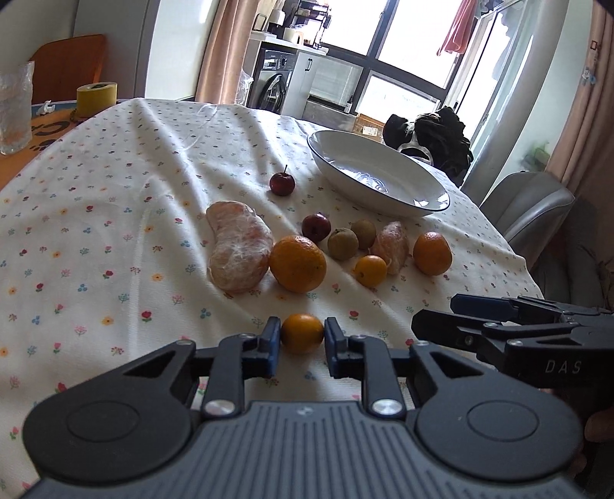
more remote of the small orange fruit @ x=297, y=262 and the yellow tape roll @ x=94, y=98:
the yellow tape roll
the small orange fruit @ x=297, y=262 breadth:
0.040 m
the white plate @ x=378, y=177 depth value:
0.400 m
